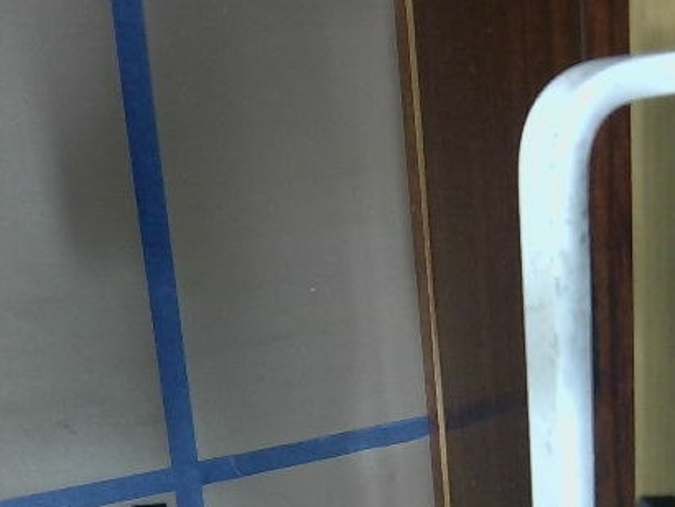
[request] Estimate depth: the spot at (509, 83).
A) 211 mm
B) 135 mm
[reply] A
[request] Estimate the distance between the camera and the spot at (208, 193).
A) 136 mm
B) 275 mm
[reply] B
[request] camera to the spot at (443, 53) longer than camera to the spot at (644, 53)?
A) No
B) Yes
[reply] B
